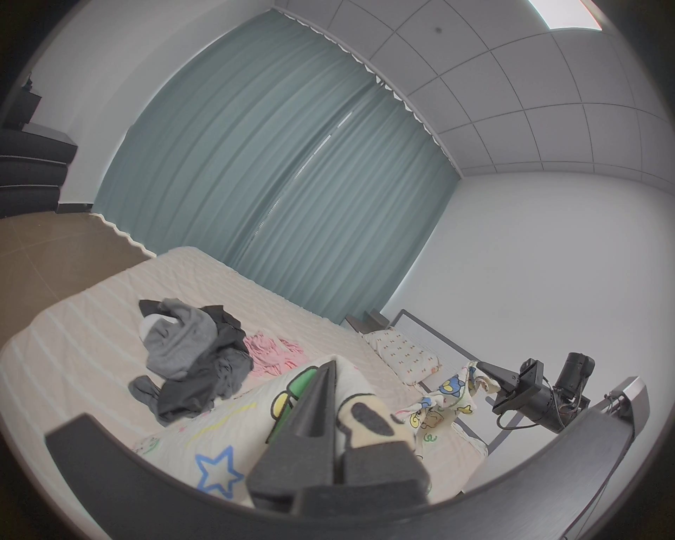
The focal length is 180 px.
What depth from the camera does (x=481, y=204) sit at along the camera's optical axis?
1693 millimetres

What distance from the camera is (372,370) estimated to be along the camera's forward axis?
3.590 feet

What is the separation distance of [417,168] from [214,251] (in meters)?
2.282

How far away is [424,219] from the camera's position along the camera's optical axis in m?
2.060

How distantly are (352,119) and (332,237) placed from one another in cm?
121.4

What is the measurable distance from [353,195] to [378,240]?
53.9 centimetres

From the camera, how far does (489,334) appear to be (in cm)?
109.7

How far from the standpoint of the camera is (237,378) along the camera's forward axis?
0.392 metres

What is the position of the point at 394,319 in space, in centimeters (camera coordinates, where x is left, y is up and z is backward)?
(-64.0, -54.6, -191.7)

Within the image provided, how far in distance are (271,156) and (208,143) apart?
1.877ft

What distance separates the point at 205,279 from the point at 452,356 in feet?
5.875

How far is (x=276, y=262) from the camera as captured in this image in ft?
5.230

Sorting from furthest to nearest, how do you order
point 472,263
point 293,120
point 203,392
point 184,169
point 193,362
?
point 472,263
point 293,120
point 184,169
point 193,362
point 203,392

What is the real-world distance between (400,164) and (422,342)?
1.854 m

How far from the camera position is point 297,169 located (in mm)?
1451

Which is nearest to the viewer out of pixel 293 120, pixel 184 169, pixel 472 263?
pixel 184 169

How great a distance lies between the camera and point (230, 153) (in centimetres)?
123.0

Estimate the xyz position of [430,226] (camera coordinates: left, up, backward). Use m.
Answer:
(-1.189, 0.542, -2.119)

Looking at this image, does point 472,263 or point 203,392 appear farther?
point 472,263

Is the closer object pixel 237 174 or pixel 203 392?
pixel 203 392

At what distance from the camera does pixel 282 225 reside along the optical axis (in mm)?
1535

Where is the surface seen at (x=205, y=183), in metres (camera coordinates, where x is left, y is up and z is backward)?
(1.091, 0.721, -1.227)

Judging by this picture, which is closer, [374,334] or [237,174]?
[237,174]
